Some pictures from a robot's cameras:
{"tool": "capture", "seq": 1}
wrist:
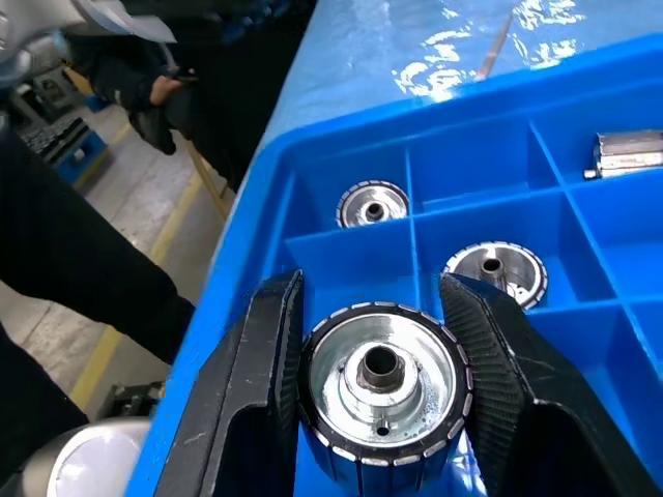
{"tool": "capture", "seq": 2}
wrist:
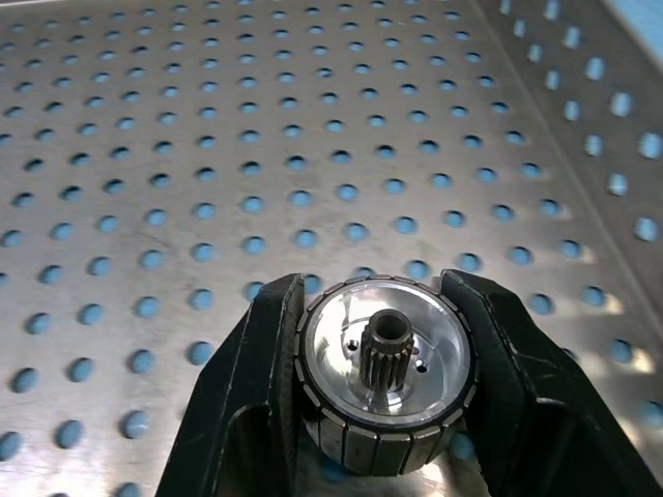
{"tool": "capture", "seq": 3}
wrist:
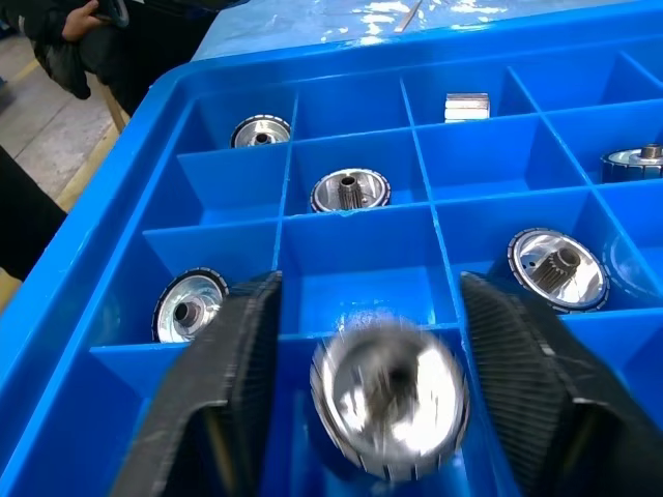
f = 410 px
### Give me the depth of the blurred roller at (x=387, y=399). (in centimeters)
9.0 cm

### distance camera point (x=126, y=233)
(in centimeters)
14.0 cm

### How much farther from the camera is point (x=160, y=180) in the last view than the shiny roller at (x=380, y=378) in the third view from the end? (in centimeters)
9.0 cm

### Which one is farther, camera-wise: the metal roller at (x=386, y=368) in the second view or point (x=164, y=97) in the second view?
point (x=164, y=97) in the second view

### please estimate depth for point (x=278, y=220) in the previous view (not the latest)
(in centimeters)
13.1 cm

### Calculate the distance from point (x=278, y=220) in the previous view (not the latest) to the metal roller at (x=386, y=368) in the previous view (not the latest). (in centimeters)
7.0 cm

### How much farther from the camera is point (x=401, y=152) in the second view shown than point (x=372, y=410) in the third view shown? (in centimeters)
5.5 cm

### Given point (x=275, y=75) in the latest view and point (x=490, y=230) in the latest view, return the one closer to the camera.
point (x=490, y=230) in the latest view

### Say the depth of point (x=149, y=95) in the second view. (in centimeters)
16.5 cm

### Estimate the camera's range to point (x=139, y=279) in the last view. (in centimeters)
14.0 cm

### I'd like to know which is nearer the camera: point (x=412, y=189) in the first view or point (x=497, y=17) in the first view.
point (x=412, y=189) in the first view

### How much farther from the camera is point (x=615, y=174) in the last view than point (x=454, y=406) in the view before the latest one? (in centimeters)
8.8 cm

